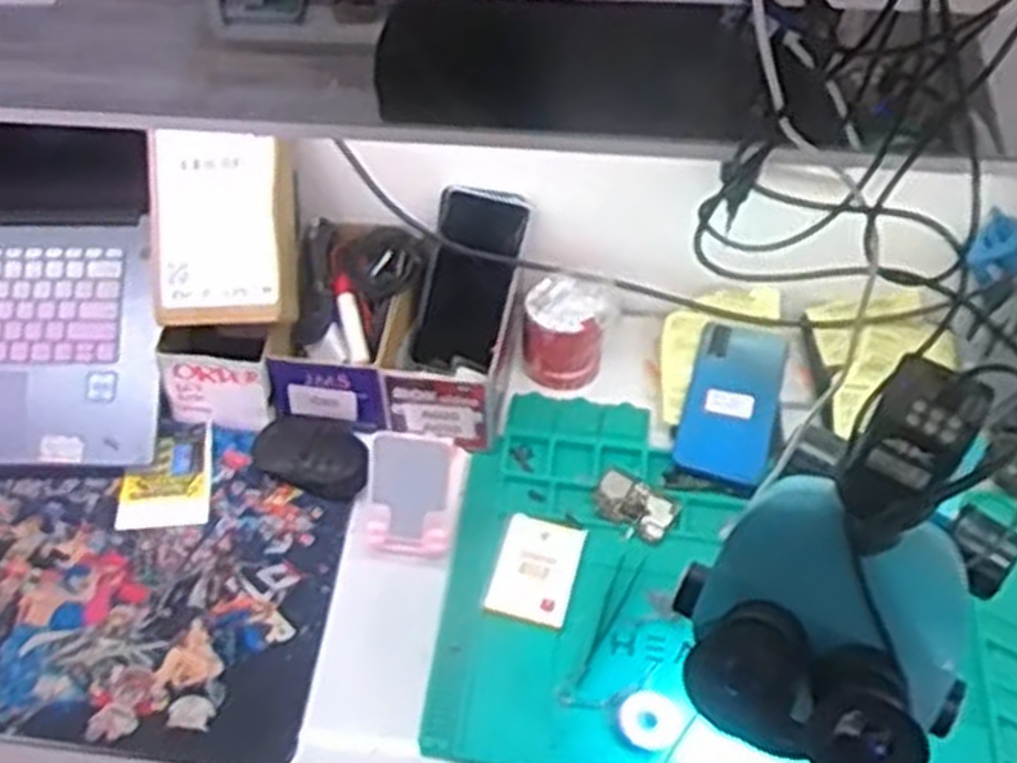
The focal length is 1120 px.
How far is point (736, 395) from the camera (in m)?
0.984
